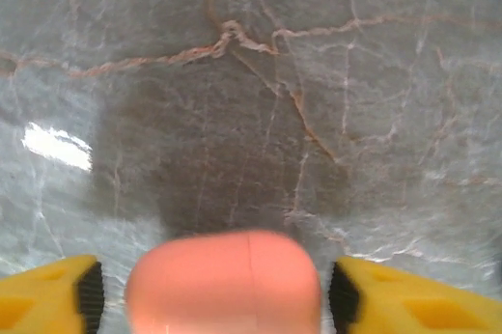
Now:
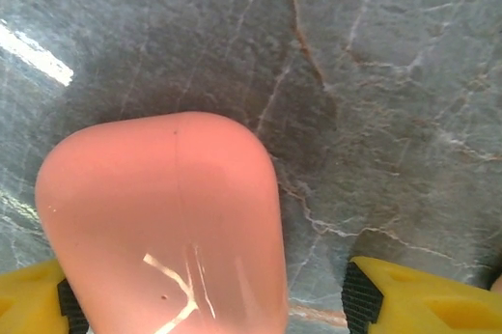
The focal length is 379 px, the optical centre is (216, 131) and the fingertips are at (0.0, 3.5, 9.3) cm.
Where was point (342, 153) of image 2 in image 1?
[360, 202]
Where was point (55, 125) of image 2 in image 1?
[153, 225]
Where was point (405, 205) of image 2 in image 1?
[418, 228]
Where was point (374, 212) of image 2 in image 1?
[396, 239]
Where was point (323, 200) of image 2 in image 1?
[356, 238]
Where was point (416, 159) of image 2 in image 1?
[415, 194]
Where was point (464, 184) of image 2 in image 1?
[457, 205]
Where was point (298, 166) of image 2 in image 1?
[331, 217]
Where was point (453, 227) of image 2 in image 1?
[460, 237]
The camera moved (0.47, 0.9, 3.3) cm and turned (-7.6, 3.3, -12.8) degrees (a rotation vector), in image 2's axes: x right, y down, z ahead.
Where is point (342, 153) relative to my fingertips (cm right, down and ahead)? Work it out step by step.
Same point in image 1: (360, 202)
Lens distortion: small
With the camera's turn undone = (360, 202) rotated by (7.6, -3.3, 12.8) degrees = (320, 177)
Parallax in y = 177 - 153 = 24 px
Pixels from centre = 177 - 131 = 46 px
Depth = (focal length * move down - pixels from centre * move ahead) / parallax = (379 * 0.9 - 46 * 3.3) / 24 = (341.1 - 151.8) / 24 = 189.3 / 24 = 7.9 cm
Right of the camera = (x - centre x) * depth / focal length = (342 - 216) * 7.9 / 379 = 2.6 cm
Down from the camera = (y - centre y) * depth / focal length = (153 - 131) * 7.9 / 379 = 0.5 cm
From the fingertips = (right, down, depth) - fingertips = (2.6, 0.5, 7.9) - (0.0, 3.5, 9.3) = (2.6, -3.0, -1.4) cm
Would closing now pinch that exact spot? no
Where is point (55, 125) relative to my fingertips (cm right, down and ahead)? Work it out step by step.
Same point in image 1: (153, 225)
Lens distortion: small
With the camera's turn undone = (153, 225) rotated by (7.6, -3.3, 12.8) degrees = (118, 156)
Parallax in x = 118 - 55 = 63 px
Pixels from centre = 118 - 216 = -98 px
Depth = (focal length * move right - pixels from centre * move ahead) / parallax = (379 * 0.47 - (-98) * 3.3) / 63 = (178.13 - (-323.4)) / 63 = 501.53 / 63 = 8.0 cm
Right of the camera = (x - centre x) * depth / focal length = (55 - 216) * 8.0 / 379 = -3.4 cm
Down from the camera = (y - centre y) * depth / focal length = (125 - 131) * 8.0 / 379 = -0.1 cm
From the fingertips = (right, down, depth) - fingertips = (-3.4, -0.1, 8.0) - (0.0, 3.5, 9.3) = (-3.4, -3.6, -1.3) cm
Would closing now pinch that exact spot? no
